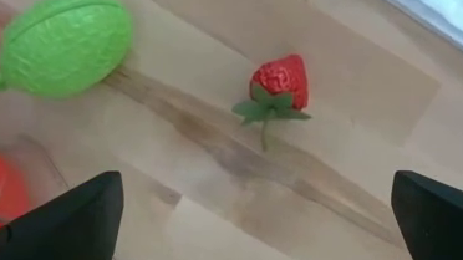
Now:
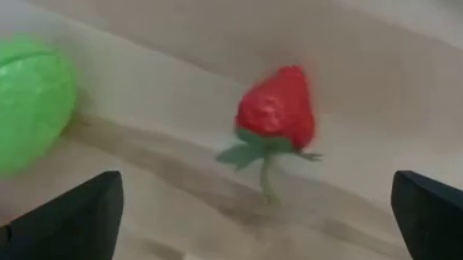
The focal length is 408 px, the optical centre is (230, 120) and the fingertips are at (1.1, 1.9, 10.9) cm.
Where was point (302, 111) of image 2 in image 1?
[301, 82]
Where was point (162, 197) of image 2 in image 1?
[175, 144]
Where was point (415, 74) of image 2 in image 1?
[378, 78]
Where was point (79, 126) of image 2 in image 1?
[118, 76]
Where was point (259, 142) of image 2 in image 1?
[267, 99]
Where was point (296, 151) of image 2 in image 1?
[293, 110]
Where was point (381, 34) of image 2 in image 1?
[359, 45]
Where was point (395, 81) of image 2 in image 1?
[364, 81]
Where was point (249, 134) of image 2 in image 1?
[261, 92]
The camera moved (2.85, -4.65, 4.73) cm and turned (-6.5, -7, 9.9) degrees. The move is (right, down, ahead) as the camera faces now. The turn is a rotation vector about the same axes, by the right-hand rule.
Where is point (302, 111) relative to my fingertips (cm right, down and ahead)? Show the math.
In image 1: (301, 82)
Lens distortion: small
Without the rotation = (301, 82) rotated by (6.5, 7, -9.9) degrees = (343, 16)
Parallax in y = 16 − 111 = -95 px
Pixels from centre = 16 − 120 = -104 px
Depth = (focal length × move down − pixels from centre × move ahead) ÷ parallax = (408 × (-4.65) − (-104) × 4.73) ÷ (-95) = (-1897.2 − (-491.92)) ÷ (-95) = -1405.28 ÷ (-95) = 14.8 cm
Right of the camera = (x − centre x) × depth ÷ focal length = (302 − 230) × 14.8 ÷ 408 = 2.6 cm
Down from the camera = (y − centre y) × depth ÷ focal length = (111 − 120) × 14.8 ÷ 408 = -0.3 cm
From the fingertips = (right, down, depth) − fingertips = (2.6, -0.3, 14.8) − (1.1, 1.9, 10.9) = (1.5, -2.2, 3.9) cm
Is that point where the fingertips would close? no
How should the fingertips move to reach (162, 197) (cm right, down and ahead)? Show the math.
In image 1: (175, 144)
Lens distortion: small
Without the rotation = (175, 144) rotated by (6.5, 7, -9.9) degrees = (226, 103)
Parallax in y = 103 − 197 = -94 px
Pixels from centre = 103 − 120 = -17 px
Depth = (focal length × move down − pixels from centre × move ahead) ÷ parallax = (408 × (-4.65) − (-17) × 4.73) ÷ (-94) = (-1897.2 − (-80.41)) ÷ (-94) = -1816.79 ÷ (-94) = 19.3 cm
Right of the camera = (x − centre x) × depth ÷ focal length = (162 − 230) × 19.3 ÷ 408 = -3.2 cm
Down from the camera = (y − centre y) × depth ÷ focal length = (197 − 120) × 19.3 ÷ 408 = 3.6 cm
From the fingertips = (right, down, depth) − fingertips = (-3.2, 3.6, 19.3) − (1.1, 1.9, 10.9) = (-4.3, 1.7, 8.4) cm
Is that point where the fingertips would close? no
